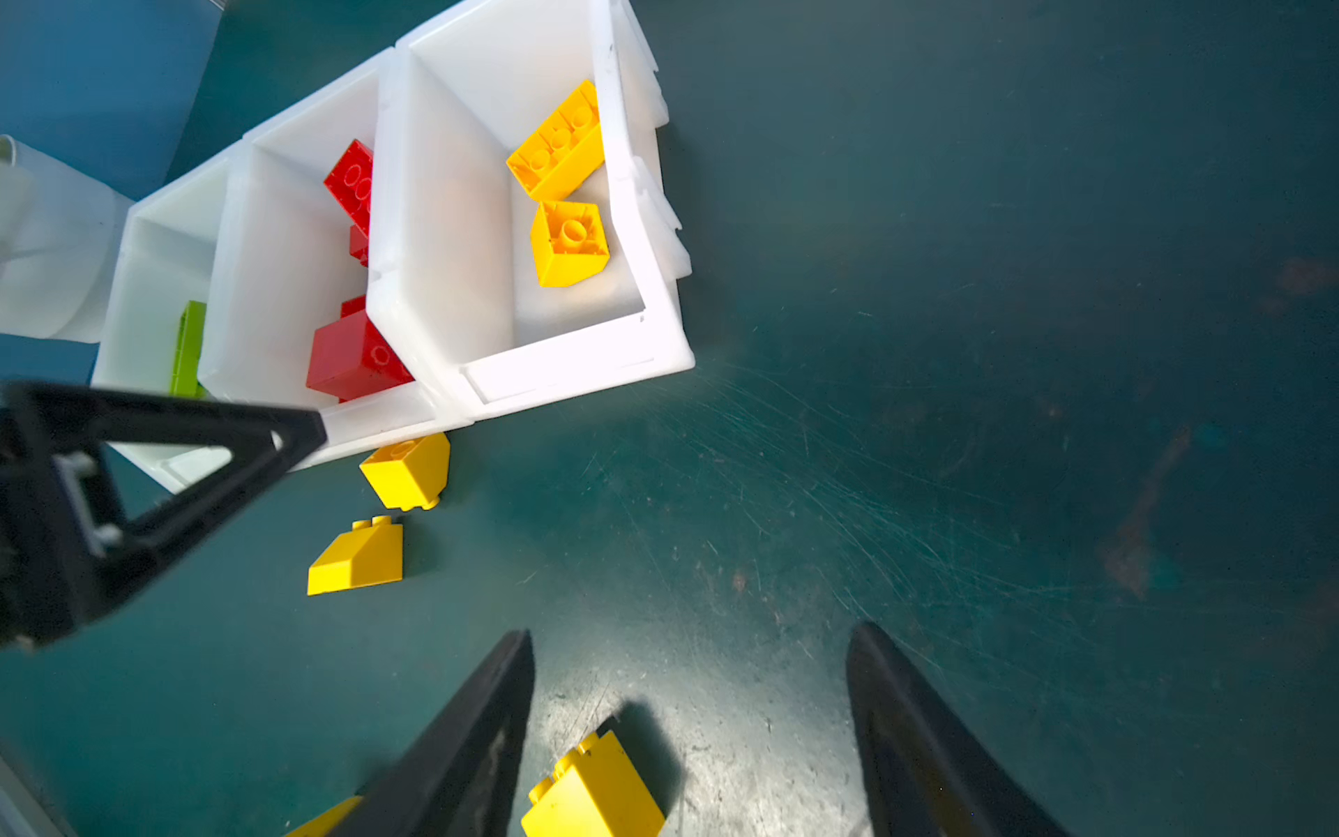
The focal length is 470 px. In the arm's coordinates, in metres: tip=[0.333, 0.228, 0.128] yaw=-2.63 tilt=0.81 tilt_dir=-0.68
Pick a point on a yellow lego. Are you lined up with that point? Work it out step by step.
Yellow lego: pixel (593, 790)
Where the gripper would land, going straight down: (764, 587)
Gap right in the image ≈ -0.065 m
Gap up in the image ≈ -0.068 m
Image right, in the arm's axes = (cos(yaw), sin(yaw)) = (cos(-2.63), sin(-2.63)) = (-0.872, -0.490)
Image up, in the arm's axes = (-sin(yaw), cos(yaw)) = (0.490, -0.872)
Move = gap right × image right + gap up × image up = -0.065 × (-0.872, -0.490) + (-0.068) × (0.490, -0.872) = (0.023, 0.091) m
Target = tip + move = (0.333, 0.228) + (0.023, 0.091) = (0.356, 0.319) m
Length of the move = √(0.023² + 0.091²) = 0.094 m
Lined up (within 0.02 m)? 0.094 ≥ 0.02, so no
